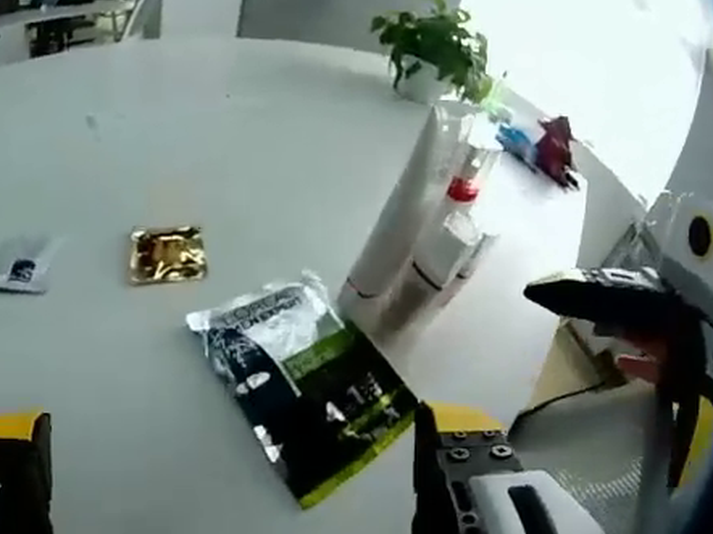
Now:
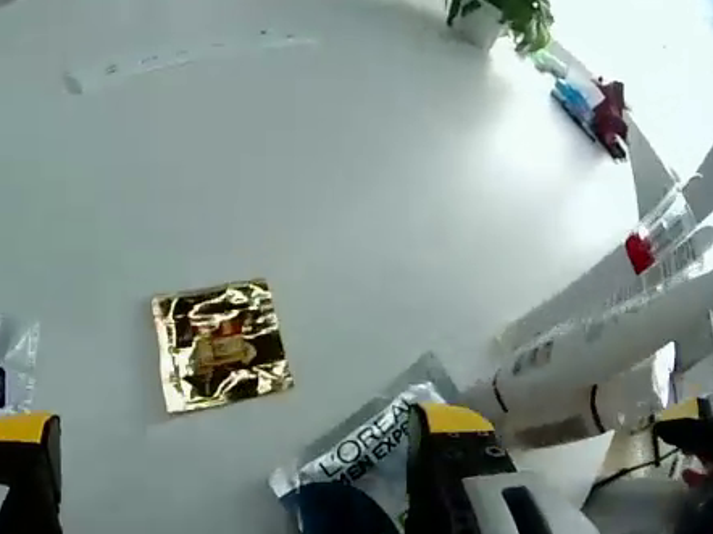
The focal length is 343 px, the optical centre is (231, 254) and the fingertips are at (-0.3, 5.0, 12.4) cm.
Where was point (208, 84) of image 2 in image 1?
[184, 128]
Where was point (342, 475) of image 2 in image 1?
[237, 325]
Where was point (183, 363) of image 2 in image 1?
[143, 260]
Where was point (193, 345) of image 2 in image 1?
[149, 252]
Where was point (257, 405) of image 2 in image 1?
[185, 283]
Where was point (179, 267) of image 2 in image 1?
[149, 218]
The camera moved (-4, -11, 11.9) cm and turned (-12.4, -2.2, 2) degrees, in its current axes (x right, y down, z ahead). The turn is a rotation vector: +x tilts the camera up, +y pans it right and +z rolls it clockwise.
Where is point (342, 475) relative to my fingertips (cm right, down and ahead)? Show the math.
Same point in image 1: (237, 325)
Lens distortion: too large to triangulate
Depth ≈ 13.5 cm
Right of the camera ≈ 5.4 cm
Down from the camera ≈ 10.7 cm
Offset = (right, down, depth) - fingertips = (5.4, 10.7, 13.5) - (-0.3, 5.0, 12.4) = (5.7, 5.7, 1.1) cm
Would the fingertips close on that exact spot? no
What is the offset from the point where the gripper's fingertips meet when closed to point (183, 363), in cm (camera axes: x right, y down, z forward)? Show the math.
Same point in image 1: (143, 260)
Lens distortion: small
Corrected for the turn = (143, 260) rotated by (12.4, 2.2, -2) degrees = (154, 188)
Disparity in y = 188 - 363 = -175 px
Pixels from centre = 188 - 254 = -66 px
Depth = (focal length * move down - pixels from centre * move ahead) / disparity = (343 * (-11) - (-66) * 11.9) / (-175) = (-3773 - (-785.4)) / (-175) = -2987.6 / (-175) = 17.1 cm
Right of the camera ≈ -2.5 cm
Down from the camera ≈ 5.6 cm
Offset = (right, down, depth) - fingertips = (-2.5, 5.6, 17.1) - (-0.3, 5.0, 12.4) = (-2.2, 0.6, 4.7) cm
Would the fingertips close on that exact spot? no
